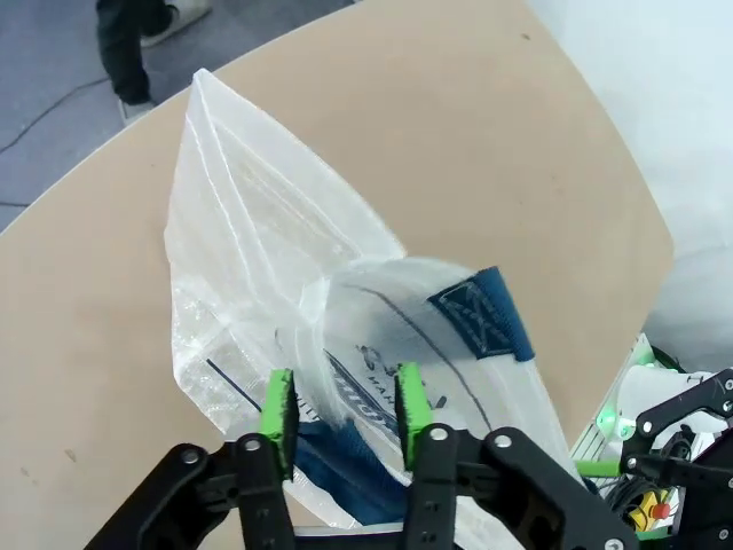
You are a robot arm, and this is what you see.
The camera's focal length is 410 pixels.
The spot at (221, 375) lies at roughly 32.4cm from the camera.
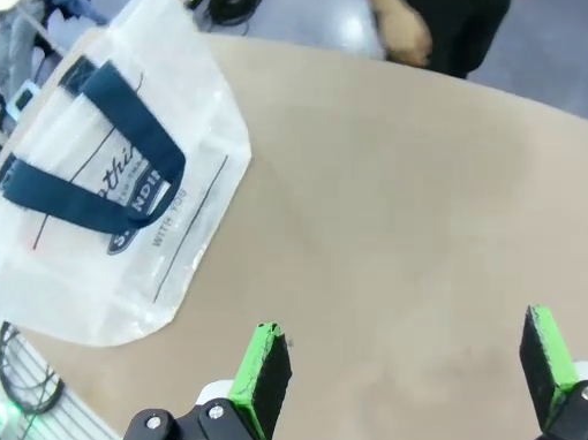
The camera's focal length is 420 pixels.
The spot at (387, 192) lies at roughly 48.7cm from the camera.
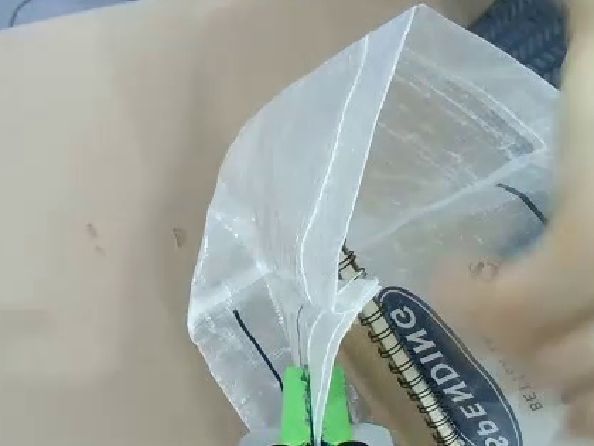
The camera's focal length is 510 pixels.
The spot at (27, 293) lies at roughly 30.6cm from the camera.
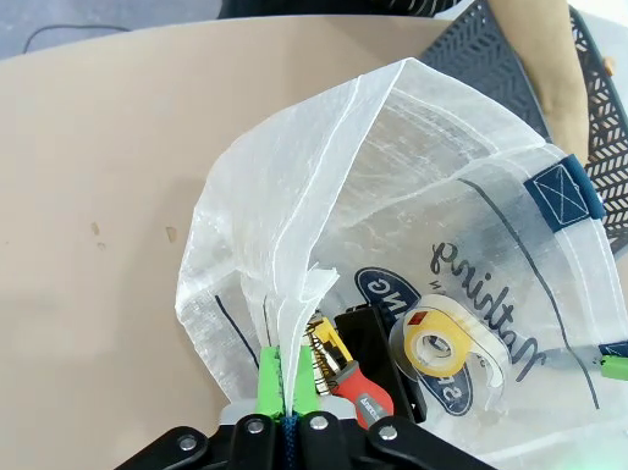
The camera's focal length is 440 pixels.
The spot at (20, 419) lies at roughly 25.7cm from the camera.
